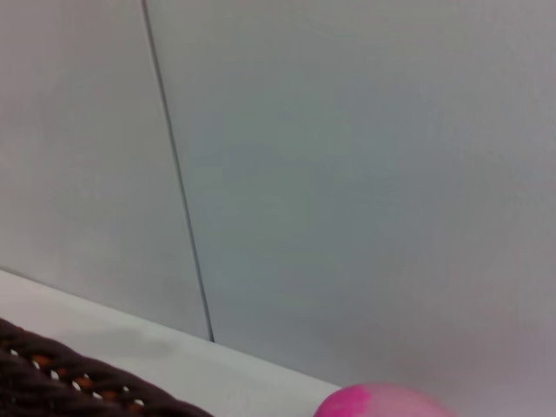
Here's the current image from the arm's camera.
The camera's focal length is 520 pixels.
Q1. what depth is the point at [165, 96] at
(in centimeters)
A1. 28.5 cm

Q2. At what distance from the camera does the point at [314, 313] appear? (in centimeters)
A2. 30.4 cm

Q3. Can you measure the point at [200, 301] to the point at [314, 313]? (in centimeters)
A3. 8.8 cm

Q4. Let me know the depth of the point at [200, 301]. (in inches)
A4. 13.9 in

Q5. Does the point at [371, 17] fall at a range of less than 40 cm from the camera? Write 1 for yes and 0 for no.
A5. 1

